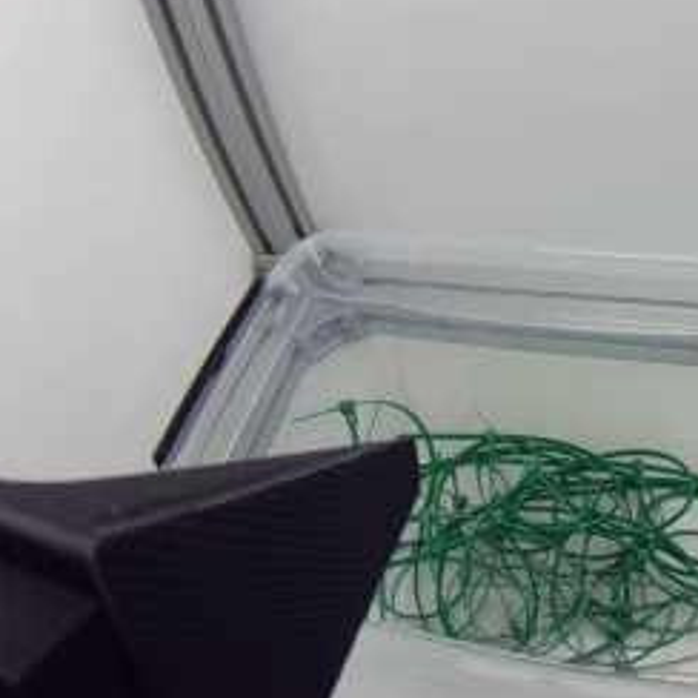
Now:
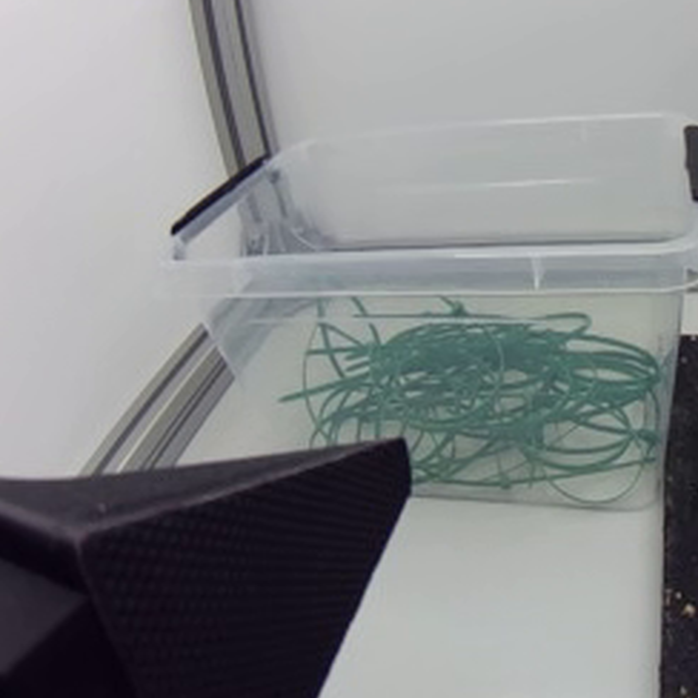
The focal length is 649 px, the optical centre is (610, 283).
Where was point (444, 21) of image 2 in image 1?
[505, 25]
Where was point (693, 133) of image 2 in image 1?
out of view
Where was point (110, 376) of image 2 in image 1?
hidden
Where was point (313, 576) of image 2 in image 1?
on the gripper
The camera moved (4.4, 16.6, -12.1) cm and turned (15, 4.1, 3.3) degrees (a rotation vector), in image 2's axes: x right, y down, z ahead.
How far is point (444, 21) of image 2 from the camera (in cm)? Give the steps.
Match in image 1: (505, 25)
Lens distortion: too large to triangulate
Depth ≈ 49.2 cm
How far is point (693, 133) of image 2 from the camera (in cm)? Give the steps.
Match in image 1: out of view, so can't triangulate
Depth ≈ 35.1 cm
